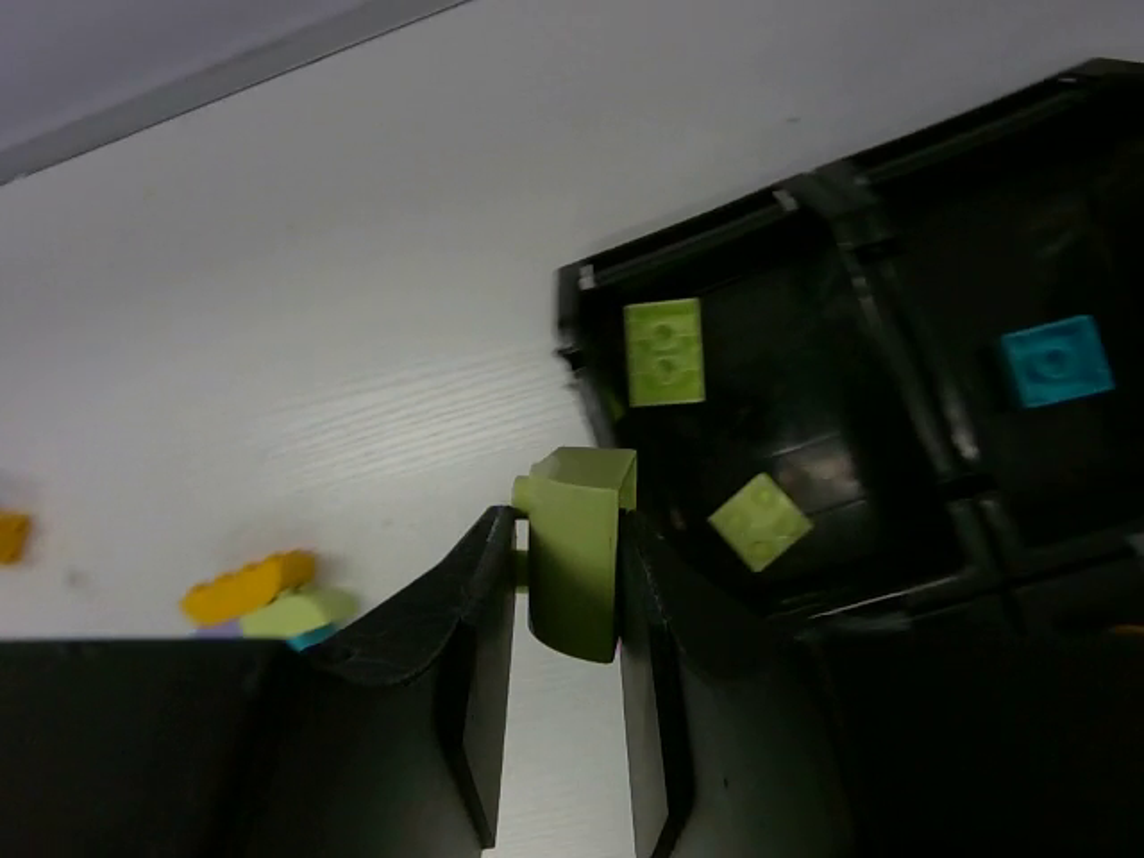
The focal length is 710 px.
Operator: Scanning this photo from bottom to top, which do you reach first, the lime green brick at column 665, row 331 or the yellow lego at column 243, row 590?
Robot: the yellow lego
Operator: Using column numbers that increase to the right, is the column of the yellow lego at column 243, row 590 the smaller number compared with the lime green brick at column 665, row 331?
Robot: yes
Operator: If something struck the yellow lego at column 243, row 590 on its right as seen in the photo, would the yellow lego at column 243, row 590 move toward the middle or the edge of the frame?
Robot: the edge
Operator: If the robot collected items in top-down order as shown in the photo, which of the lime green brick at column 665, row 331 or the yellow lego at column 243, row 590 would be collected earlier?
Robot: the lime green brick
